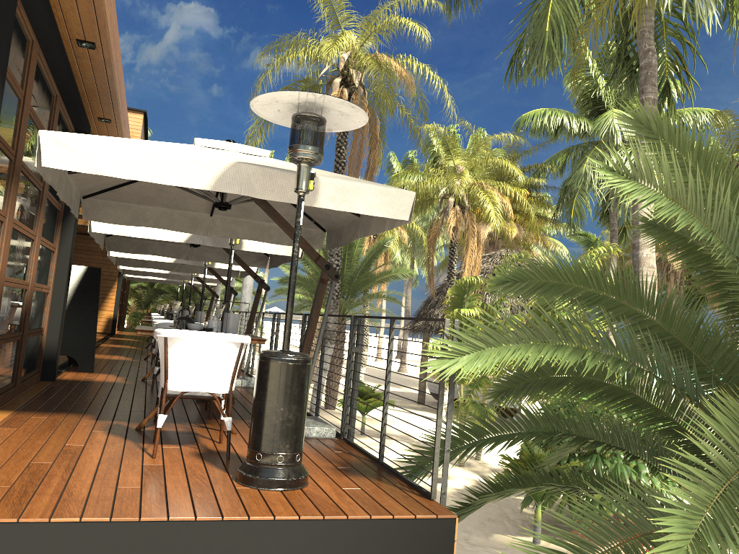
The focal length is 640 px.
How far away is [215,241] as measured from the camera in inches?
288

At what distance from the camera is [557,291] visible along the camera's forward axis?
4.72 meters

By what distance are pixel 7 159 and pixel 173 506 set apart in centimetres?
293

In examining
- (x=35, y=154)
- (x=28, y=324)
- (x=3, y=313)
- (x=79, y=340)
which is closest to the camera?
(x=3, y=313)

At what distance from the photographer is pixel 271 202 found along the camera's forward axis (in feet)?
20.1

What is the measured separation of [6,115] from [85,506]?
2824mm

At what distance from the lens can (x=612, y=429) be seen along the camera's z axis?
13.3 feet

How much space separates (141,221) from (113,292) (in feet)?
48.5

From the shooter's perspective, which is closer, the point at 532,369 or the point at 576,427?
the point at 576,427

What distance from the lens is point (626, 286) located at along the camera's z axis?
450 centimetres

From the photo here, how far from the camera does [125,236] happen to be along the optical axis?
921cm

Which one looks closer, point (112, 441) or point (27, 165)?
point (112, 441)

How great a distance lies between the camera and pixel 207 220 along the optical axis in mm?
6332

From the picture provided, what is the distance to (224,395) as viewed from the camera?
14.8 feet

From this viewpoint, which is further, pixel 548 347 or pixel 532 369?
pixel 532 369

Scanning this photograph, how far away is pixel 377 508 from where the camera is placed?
3.22m

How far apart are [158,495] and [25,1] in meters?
3.33

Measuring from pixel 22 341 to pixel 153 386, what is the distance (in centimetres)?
166

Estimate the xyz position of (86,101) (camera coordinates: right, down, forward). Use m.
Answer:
(-2.95, -1.70, 6.66)

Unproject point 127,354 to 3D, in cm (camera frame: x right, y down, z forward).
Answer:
(-455, 169, 1201)

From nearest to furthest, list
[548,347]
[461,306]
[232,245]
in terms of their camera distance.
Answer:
[548,347] < [232,245] < [461,306]

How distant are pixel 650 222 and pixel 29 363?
6.02 meters

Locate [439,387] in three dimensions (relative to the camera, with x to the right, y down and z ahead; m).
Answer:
(0.39, 0.68, 3.53)
